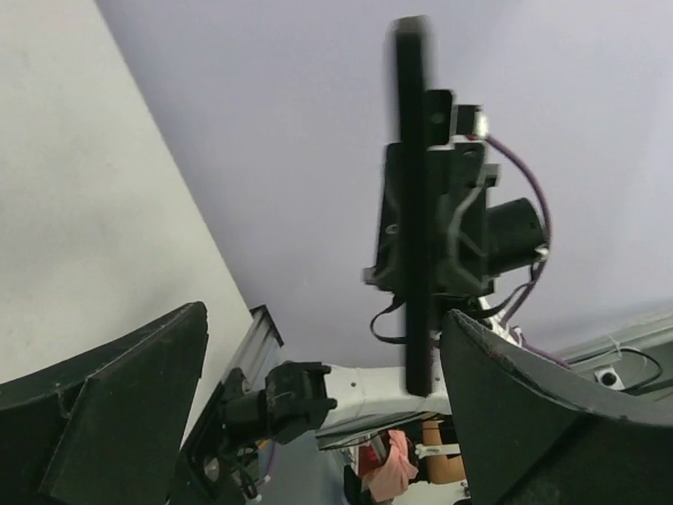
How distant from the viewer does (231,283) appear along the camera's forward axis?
785 mm

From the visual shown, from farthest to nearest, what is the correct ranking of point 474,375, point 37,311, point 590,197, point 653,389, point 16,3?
point 590,197 > point 653,389 > point 16,3 > point 37,311 > point 474,375

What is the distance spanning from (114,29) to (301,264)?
50.5 cm

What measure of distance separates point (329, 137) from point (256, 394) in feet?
1.446

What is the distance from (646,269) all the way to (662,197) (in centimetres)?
13.1

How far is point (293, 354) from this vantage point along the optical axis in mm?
900

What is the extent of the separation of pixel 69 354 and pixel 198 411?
200 millimetres

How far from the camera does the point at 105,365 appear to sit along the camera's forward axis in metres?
0.092

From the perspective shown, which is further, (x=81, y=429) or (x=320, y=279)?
(x=320, y=279)

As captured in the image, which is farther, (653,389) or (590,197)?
(590,197)

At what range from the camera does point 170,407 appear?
0.387ft

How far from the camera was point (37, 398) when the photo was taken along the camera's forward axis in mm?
72

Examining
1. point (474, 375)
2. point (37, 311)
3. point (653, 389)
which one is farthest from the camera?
point (653, 389)

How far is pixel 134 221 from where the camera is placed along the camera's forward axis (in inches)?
22.47

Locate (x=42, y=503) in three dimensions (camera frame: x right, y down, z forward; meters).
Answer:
(-0.047, 0.040, 0.069)

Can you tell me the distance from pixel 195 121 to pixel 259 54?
0.520 ft

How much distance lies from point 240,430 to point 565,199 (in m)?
0.658

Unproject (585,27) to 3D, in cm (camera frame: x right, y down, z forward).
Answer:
(40.3, -36.3, 72.7)

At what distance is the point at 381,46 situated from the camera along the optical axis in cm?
73.7

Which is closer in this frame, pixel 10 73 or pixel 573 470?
pixel 573 470

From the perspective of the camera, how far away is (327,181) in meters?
0.799

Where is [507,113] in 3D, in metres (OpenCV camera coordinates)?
(0.291, -0.235, 0.764)

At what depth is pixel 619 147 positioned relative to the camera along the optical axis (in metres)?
0.768
